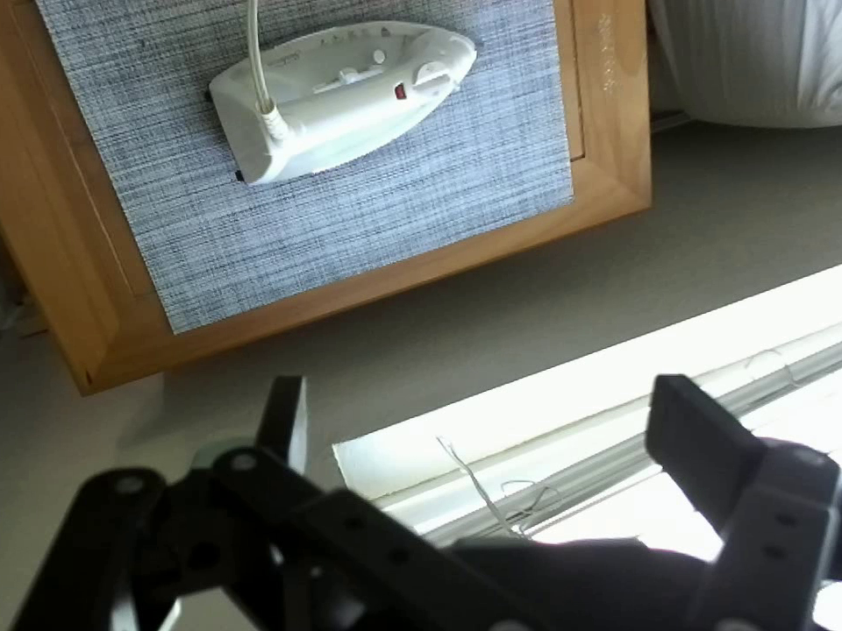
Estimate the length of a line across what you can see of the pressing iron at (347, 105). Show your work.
Real size ≈ 17.7 cm
Opposite edges: (211, 85), (425, 117)
Size in the image = √((425 - 211)² + (117 - 85)²) = 216 px
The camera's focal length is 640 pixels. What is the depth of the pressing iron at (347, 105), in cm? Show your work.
Distance = focal length × real size / size in the image = 640 × 17.7 / 216 = 52.4 cm
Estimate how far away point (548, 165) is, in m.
0.677
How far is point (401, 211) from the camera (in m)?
0.654
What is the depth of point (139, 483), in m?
0.108
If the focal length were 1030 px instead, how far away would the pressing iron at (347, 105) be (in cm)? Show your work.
Distance = focal length × real size / size in the image = 1030 × 17.7 / 216 = 84.4 cm
